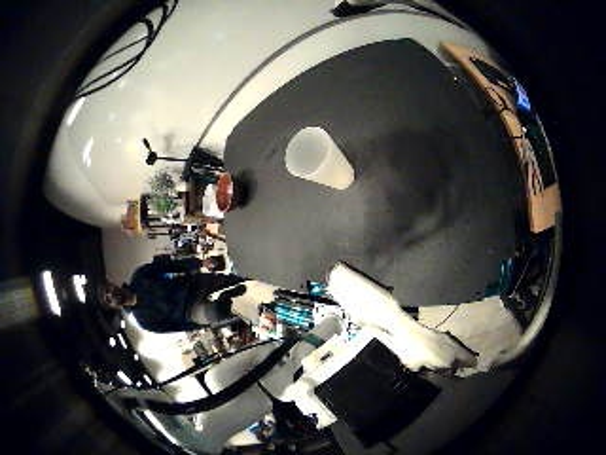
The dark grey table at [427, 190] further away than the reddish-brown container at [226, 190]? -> no
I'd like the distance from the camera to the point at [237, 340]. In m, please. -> 2.090 metres
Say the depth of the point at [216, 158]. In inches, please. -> 42.6 inches
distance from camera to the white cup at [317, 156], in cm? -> 30.9 centimetres
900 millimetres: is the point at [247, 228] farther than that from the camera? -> no
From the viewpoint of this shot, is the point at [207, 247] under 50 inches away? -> no
